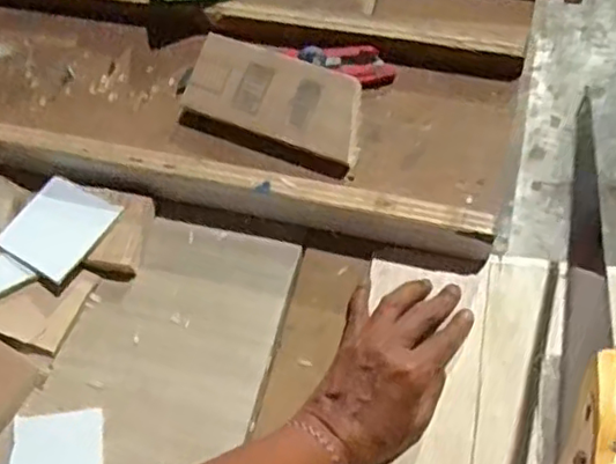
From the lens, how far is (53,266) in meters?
0.495

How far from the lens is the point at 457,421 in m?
0.446

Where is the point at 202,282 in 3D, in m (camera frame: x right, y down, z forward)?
(-0.076, 0.037, 0.502)

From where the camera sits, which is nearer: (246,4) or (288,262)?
(288,262)

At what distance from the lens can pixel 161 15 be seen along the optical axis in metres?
0.560

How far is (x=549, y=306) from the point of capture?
18.60 inches

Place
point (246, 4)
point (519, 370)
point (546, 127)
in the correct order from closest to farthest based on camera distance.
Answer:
point (519, 370), point (246, 4), point (546, 127)

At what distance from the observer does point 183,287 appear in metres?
0.502

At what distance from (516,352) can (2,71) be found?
0.454m

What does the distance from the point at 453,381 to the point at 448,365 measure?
1.1 centimetres

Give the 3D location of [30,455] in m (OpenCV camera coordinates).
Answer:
(-0.183, 0.147, 0.457)

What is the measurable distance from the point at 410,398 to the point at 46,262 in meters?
0.272

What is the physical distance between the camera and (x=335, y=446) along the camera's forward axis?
403 millimetres

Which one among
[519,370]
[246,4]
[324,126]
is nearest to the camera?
[519,370]

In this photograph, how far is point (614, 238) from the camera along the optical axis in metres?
1.336

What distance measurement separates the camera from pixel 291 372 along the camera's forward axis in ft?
1.538

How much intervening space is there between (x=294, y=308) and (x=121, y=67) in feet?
0.805

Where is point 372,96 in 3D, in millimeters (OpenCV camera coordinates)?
(49, -103, 535)

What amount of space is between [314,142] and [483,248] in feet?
0.458

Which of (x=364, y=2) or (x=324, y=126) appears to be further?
(x=364, y=2)

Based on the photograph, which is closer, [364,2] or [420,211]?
[420,211]

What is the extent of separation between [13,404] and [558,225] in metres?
1.080

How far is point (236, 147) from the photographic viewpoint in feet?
1.756
